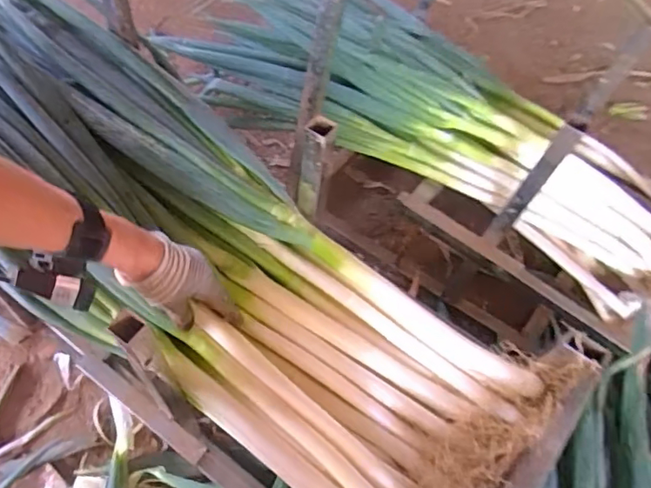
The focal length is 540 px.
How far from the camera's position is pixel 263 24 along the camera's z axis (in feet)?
3.10

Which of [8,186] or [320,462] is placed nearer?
[8,186]

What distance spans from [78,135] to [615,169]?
0.77 m

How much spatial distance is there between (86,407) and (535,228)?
2.342 feet

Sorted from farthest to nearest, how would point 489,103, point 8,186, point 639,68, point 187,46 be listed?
point 639,68 → point 187,46 → point 489,103 → point 8,186

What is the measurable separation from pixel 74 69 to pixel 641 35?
4.090 ft

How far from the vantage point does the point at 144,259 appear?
1.552 feet

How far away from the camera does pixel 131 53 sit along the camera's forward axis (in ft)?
2.21

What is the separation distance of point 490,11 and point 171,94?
103.7 cm

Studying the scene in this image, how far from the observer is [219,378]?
1.838ft

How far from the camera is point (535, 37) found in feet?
4.57

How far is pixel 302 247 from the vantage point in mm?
637

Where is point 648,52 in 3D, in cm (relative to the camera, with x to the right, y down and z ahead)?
(68.2, -40.4, 130.2)

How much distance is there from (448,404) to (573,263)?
11.69 inches

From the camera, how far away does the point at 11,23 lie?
0.65 m

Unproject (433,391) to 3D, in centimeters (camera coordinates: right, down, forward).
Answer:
(11.9, 16.6, 61.4)

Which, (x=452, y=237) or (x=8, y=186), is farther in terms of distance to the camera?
(x=452, y=237)

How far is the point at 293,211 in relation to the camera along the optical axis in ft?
2.11

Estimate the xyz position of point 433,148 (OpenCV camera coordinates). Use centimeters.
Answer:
(15.5, -13.9, 84.4)

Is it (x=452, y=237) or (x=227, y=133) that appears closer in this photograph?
(x=227, y=133)

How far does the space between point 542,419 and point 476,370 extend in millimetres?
80

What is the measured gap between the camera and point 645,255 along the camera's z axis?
2.447ft

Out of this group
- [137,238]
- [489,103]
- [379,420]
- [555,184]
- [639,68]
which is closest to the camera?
[137,238]
